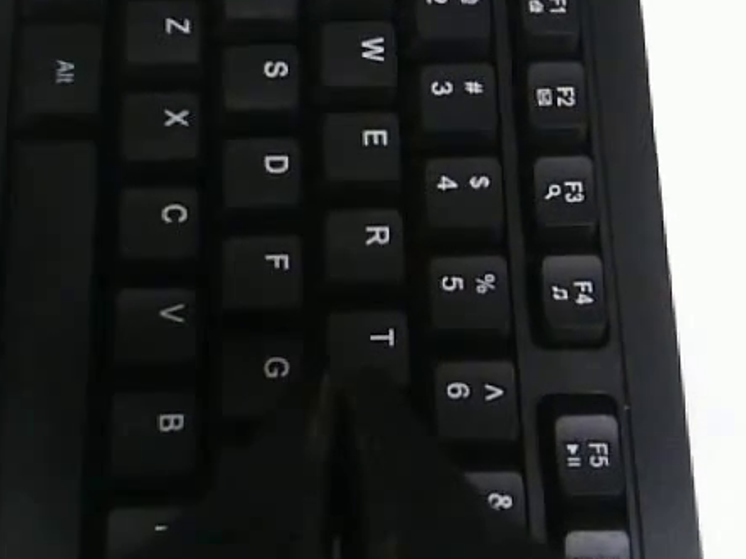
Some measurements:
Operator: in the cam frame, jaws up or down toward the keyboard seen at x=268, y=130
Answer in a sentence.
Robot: Move the hand up.
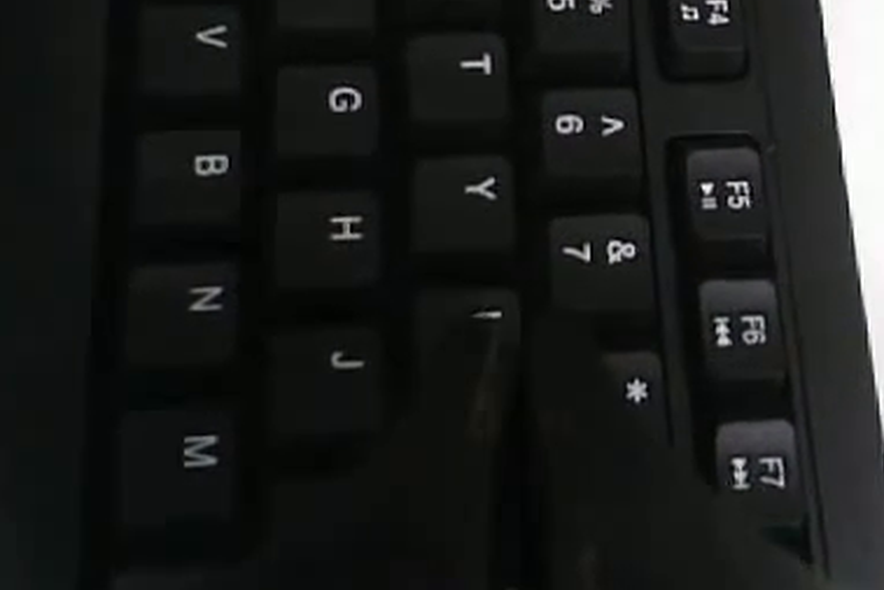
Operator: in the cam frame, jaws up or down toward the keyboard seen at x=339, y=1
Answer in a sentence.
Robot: Move the hand up.
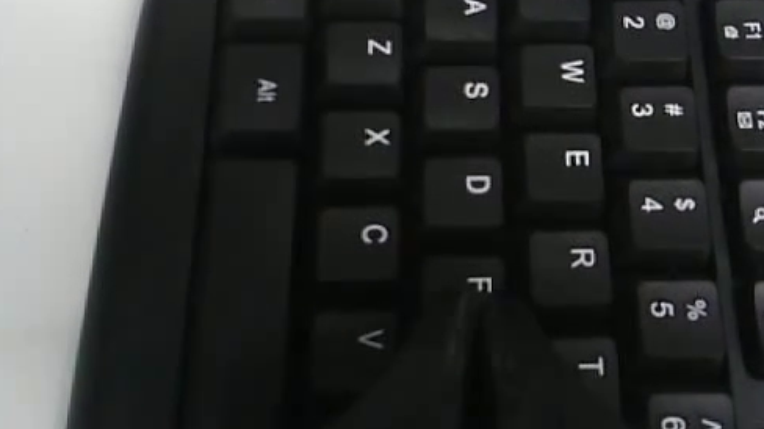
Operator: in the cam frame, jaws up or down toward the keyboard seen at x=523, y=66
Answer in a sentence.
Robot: Move the hand up.
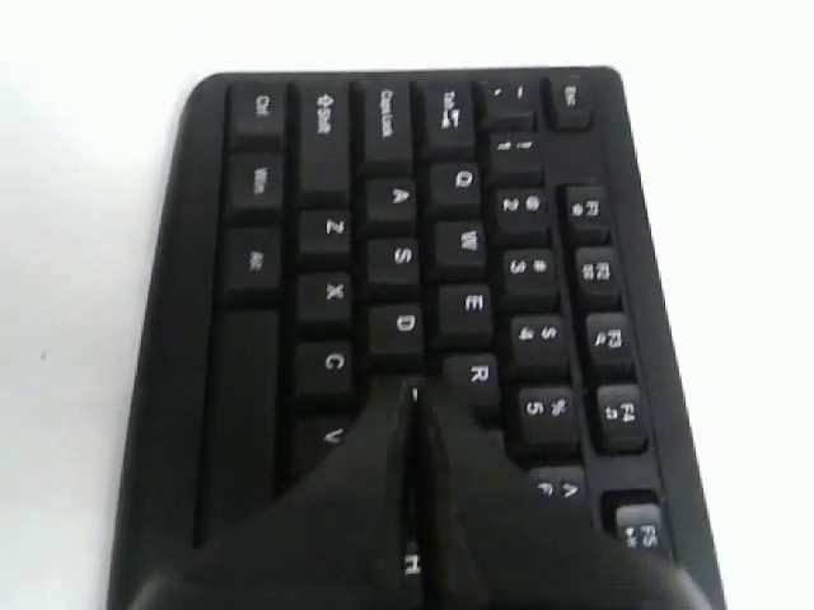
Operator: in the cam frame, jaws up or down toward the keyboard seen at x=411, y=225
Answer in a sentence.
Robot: Move the hand up.
